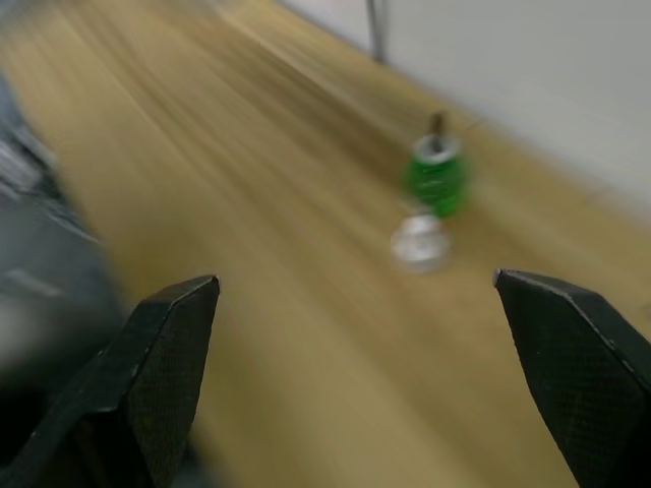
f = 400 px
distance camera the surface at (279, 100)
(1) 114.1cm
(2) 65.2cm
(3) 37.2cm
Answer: (3) 37.2cm
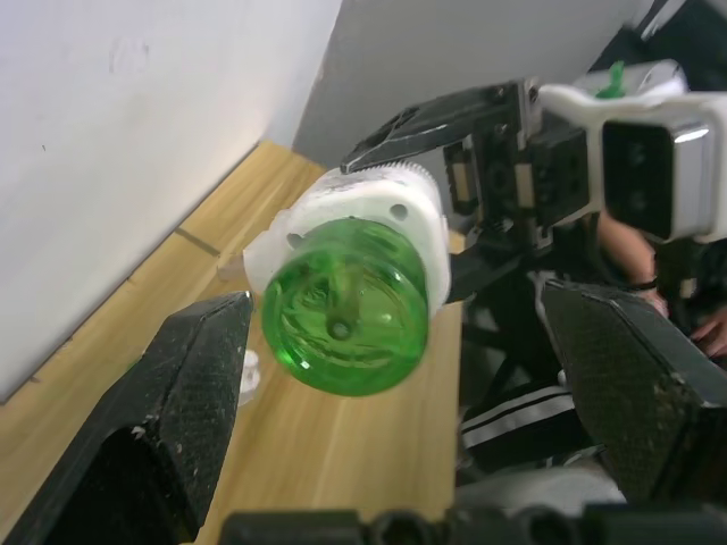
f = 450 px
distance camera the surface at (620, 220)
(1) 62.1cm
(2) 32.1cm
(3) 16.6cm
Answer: (3) 16.6cm
